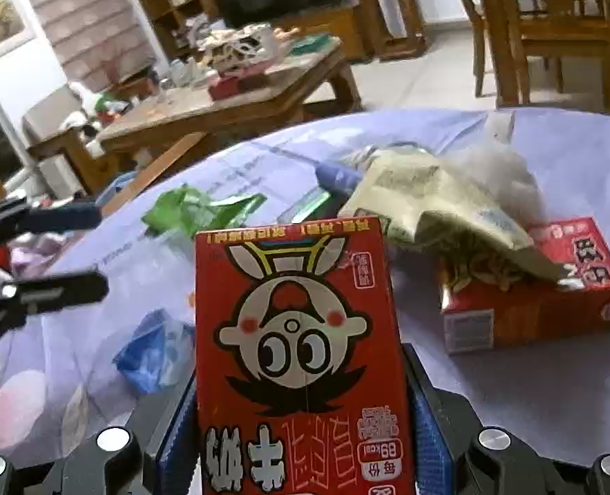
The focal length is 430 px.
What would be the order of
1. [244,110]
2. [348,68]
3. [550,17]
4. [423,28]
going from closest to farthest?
[550,17]
[244,110]
[348,68]
[423,28]

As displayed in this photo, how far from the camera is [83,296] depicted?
0.625ft

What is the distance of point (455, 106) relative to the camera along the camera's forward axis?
1.977m

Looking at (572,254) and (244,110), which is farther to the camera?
(244,110)

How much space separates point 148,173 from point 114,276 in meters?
0.636

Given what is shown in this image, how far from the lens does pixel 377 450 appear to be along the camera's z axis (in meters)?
0.080

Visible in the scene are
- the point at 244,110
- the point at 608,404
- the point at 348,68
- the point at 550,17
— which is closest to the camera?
the point at 608,404

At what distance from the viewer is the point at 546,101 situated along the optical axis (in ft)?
5.647

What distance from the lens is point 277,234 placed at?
0.316 feet

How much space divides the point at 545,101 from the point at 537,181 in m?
1.870

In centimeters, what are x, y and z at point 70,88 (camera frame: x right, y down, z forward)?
(-185.9, -128.2, 285.7)

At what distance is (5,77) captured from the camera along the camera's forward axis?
2.529 metres

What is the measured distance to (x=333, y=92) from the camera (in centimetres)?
218.3

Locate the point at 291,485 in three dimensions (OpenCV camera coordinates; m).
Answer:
(-0.003, 0.048, 0.077)

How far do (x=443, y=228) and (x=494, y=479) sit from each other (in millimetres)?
140

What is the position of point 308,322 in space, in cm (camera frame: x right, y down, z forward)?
(0.1, 1.6, 9.0)

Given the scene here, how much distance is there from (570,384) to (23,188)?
353.0 cm

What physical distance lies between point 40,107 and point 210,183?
10.403 feet

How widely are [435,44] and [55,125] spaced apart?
2948 mm

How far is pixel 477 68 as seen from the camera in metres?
1.990

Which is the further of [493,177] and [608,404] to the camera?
[493,177]

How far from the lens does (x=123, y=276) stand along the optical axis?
338mm

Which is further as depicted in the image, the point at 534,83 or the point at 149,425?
the point at 534,83
